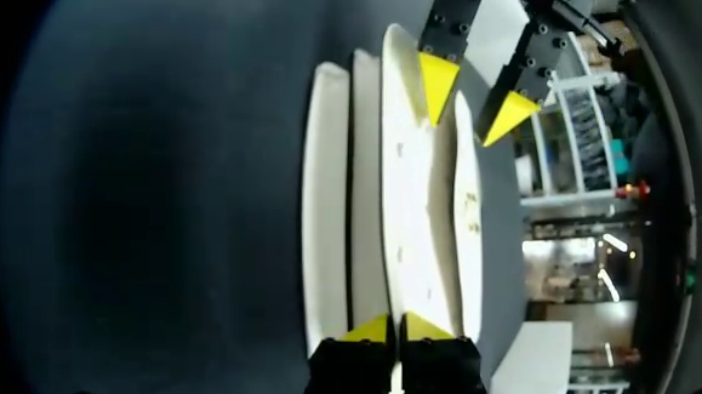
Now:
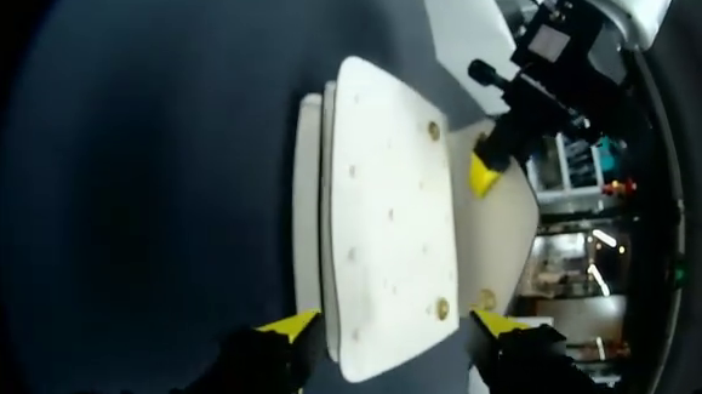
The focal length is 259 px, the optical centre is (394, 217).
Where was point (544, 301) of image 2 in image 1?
[555, 305]
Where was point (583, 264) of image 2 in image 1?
[593, 269]
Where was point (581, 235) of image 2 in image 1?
[591, 240]
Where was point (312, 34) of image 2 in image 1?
[333, 7]
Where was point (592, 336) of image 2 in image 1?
[601, 341]
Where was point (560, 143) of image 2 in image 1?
[574, 146]
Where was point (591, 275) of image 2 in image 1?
[601, 280]
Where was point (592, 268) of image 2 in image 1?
[602, 273]
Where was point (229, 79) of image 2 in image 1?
[240, 42]
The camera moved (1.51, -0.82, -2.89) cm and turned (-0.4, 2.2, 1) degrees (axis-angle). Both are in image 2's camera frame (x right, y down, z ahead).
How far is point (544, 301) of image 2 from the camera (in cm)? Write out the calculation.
In image 1: (555, 305)
Lens distortion: too large to triangulate
Depth by eye: about 335.9 cm
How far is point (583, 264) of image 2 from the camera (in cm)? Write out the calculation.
In image 1: (593, 269)
Lens distortion: too large to triangulate
Depth by eye: about 294.8 cm
